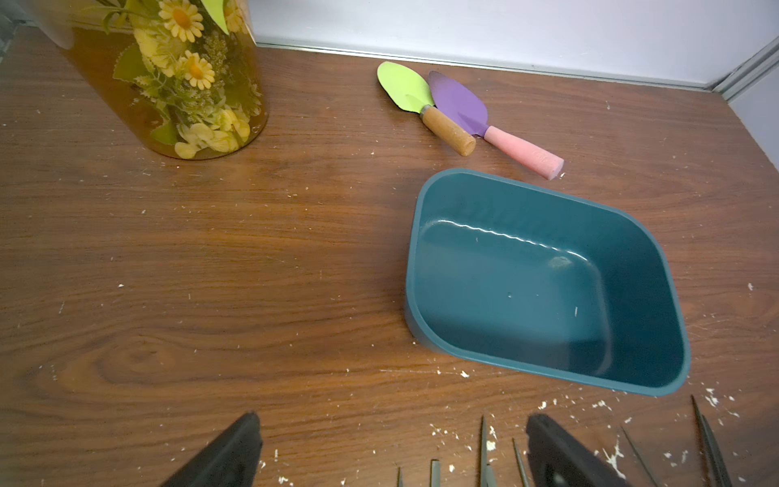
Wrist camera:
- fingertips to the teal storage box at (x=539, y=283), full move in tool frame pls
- 16.4 cm right / 6.4 cm down / 19.6 cm forward.
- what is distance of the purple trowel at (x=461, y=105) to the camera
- 38.5 cm.
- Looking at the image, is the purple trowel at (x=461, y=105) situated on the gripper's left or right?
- Right.
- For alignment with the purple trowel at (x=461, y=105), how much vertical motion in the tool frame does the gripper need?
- 10.1 cm up.
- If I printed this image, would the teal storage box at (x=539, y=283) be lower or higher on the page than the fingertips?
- Higher.
